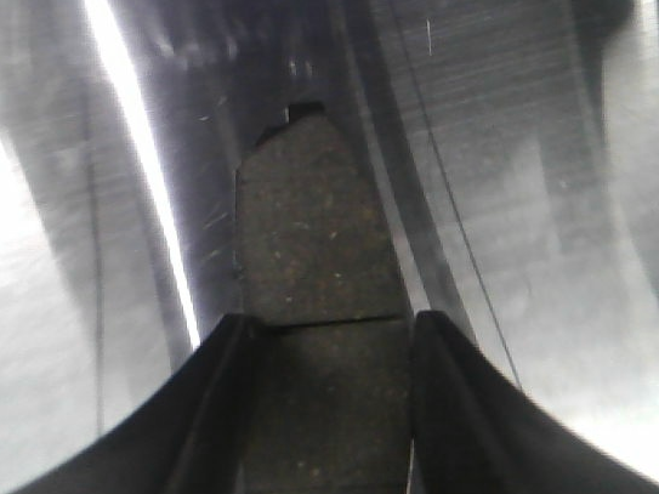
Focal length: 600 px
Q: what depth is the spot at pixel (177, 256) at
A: about 20.4 cm
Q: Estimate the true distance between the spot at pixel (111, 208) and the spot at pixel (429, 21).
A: about 12.9 cm
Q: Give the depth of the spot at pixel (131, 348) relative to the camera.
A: about 21.2 cm
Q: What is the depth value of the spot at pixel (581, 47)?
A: about 20.7 cm
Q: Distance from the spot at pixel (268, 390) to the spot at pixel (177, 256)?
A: about 10.4 cm
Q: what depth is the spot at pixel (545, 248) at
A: about 21.4 cm
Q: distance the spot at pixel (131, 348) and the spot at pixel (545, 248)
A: about 15.0 cm
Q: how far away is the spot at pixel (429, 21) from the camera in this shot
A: about 20.0 cm
